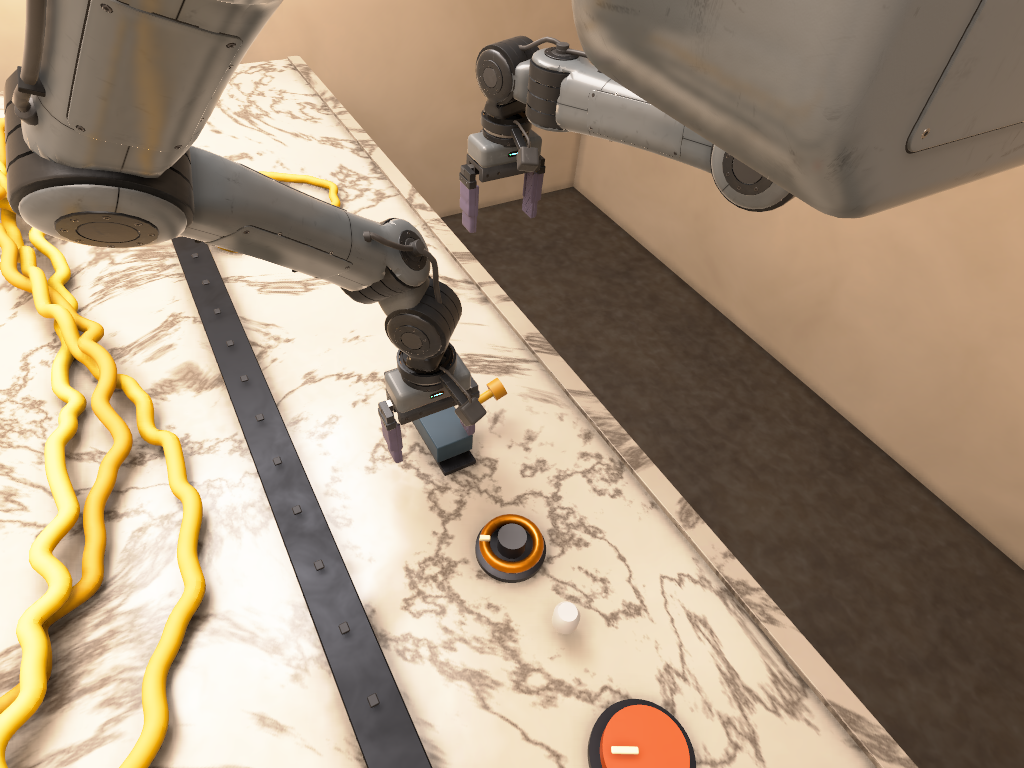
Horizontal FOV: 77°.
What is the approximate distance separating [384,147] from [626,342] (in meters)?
1.18

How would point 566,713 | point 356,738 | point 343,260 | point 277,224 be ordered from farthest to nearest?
point 566,713 > point 356,738 > point 343,260 > point 277,224

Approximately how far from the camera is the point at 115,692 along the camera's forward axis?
2.189ft

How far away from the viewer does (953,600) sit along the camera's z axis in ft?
5.55

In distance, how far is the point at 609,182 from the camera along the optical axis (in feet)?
9.23

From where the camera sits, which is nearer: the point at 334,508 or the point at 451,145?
the point at 334,508

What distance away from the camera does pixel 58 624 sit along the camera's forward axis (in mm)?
710

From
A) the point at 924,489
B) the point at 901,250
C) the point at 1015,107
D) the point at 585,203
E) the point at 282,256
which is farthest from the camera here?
the point at 585,203

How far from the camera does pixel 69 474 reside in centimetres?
84.5

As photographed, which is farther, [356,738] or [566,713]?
[566,713]

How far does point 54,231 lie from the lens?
1.287ft

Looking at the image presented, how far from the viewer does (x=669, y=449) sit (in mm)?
1977

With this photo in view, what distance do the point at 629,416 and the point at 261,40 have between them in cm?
165.2

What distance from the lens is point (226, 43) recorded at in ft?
0.89

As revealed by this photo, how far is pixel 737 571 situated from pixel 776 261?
1629 millimetres

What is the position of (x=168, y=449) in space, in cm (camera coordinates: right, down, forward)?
(-45.5, 8.7, 84.7)

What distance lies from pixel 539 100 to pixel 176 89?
0.55m

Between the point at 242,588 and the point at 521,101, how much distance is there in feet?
2.24

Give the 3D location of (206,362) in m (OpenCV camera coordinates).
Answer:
(-0.480, -0.034, 1.003)

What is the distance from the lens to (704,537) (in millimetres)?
835

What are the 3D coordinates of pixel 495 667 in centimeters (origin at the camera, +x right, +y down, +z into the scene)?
(-1.8, 31.6, 71.4)

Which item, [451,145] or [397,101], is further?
[451,145]

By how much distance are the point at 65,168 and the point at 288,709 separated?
55.7cm
